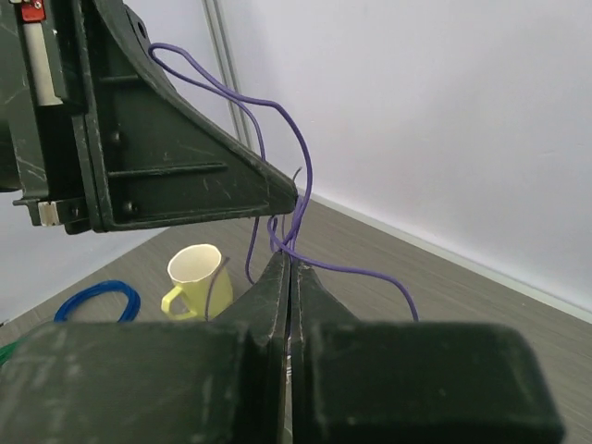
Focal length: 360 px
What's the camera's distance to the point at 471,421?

2.9cm

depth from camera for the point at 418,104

55.8cm

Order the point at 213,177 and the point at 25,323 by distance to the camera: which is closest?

The point at 213,177

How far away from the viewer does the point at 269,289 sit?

10.3cm

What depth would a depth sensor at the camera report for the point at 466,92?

49.7cm

